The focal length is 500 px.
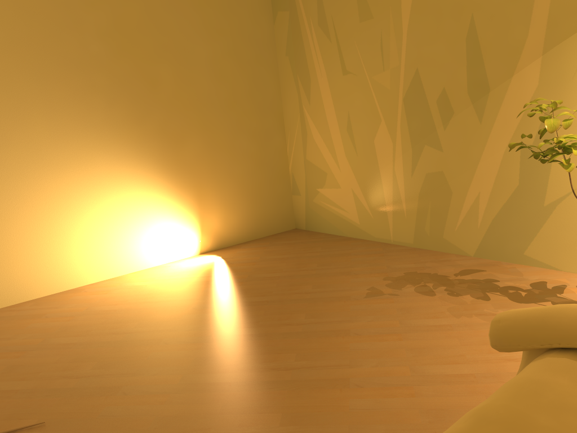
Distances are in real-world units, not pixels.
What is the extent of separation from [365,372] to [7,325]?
1894 mm

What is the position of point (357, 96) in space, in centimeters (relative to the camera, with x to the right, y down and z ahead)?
(45, -78, 327)

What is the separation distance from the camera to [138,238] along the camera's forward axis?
329cm

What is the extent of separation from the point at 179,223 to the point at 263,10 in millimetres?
1708

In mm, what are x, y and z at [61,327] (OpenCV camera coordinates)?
(-1100, 538, 2417)

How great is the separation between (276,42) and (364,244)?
1691 millimetres

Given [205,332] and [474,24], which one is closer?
[205,332]

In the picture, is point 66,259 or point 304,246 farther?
point 304,246

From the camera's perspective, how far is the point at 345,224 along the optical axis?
3.60 m

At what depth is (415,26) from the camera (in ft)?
9.25

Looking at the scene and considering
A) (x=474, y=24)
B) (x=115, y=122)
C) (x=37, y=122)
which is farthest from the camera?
(x=115, y=122)

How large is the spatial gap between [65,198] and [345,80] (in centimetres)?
192

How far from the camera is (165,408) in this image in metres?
1.60

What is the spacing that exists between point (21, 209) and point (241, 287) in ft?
4.41

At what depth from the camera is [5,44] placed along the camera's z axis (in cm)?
274

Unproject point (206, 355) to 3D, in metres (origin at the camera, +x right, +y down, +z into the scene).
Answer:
(-0.32, 0.54, 1.94)

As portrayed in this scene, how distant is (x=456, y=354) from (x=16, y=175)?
2489 millimetres

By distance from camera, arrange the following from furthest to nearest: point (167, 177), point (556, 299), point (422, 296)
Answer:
point (167, 177), point (422, 296), point (556, 299)

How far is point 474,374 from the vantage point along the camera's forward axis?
5.24 ft

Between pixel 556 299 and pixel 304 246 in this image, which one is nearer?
pixel 556 299

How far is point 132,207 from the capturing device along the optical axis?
3.24m

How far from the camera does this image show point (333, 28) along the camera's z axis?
332cm

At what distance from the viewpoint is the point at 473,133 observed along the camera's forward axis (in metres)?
2.67
